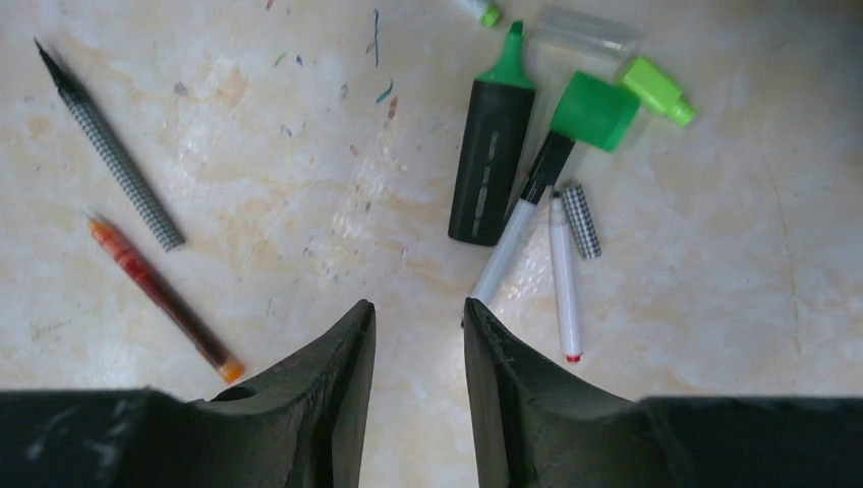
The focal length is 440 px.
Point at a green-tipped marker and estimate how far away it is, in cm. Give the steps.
Location: (505, 90)
Edges: (466, 126), (523, 138)
Span in the image = sqrt((523 - 466)**2 + (138 - 126)**2) = 58 px
True span ~ 2.6 cm
Distance from the camera = focal length * true span / span in the image = 440 * 2.6 / 58 = 19.7 cm
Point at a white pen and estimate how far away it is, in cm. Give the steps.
Location: (559, 228)
Edges: (556, 192), (572, 362)
Span in the image = sqrt((572 - 556)**2 + (362 - 192)**2) = 171 px
True span ~ 8.6 cm
Distance from the camera = focal length * true span / span in the image = 440 * 8.6 / 171 = 22.1 cm
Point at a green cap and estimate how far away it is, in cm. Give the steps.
Location: (645, 80)
Edges: (630, 67), (689, 121)
Span in the image = sqrt((689 - 630)**2 + (121 - 67)**2) = 80 px
True span ~ 3.5 cm
Distance from the camera = focal length * true span / span in the image = 440 * 3.5 / 80 = 19.2 cm
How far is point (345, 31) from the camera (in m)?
0.204
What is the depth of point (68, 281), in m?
0.252
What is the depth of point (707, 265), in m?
0.210
